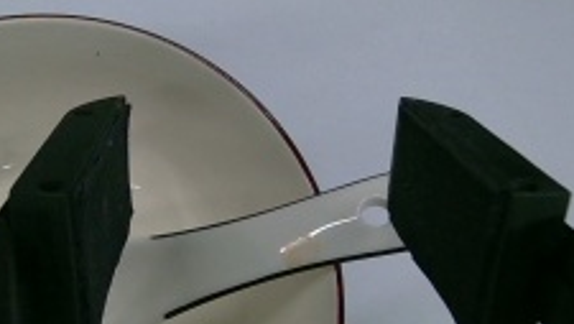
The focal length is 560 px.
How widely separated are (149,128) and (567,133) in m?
0.207

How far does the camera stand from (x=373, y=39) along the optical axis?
0.822ft

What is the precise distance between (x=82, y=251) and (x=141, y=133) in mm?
70

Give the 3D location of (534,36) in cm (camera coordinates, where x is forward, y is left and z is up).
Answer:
(28.8, -12.2, 6.3)

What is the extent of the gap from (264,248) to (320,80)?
12.5 centimetres

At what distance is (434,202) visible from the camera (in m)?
0.092

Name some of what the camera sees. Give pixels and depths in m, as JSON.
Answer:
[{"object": "spoon", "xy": [284, 243], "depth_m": 0.118}]

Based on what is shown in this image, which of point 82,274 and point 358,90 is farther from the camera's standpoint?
point 358,90

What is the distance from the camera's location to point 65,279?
7.2cm

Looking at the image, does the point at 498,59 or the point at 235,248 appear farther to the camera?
the point at 498,59

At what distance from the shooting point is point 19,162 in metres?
0.135

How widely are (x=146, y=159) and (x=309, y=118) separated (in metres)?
0.092

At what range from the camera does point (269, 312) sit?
128 mm

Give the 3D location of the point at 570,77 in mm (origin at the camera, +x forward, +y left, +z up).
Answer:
(285, -137, 41)

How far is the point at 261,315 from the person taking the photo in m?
0.129

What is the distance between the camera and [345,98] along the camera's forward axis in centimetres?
23.1

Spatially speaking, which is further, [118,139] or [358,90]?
[358,90]

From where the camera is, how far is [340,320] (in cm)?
11.6
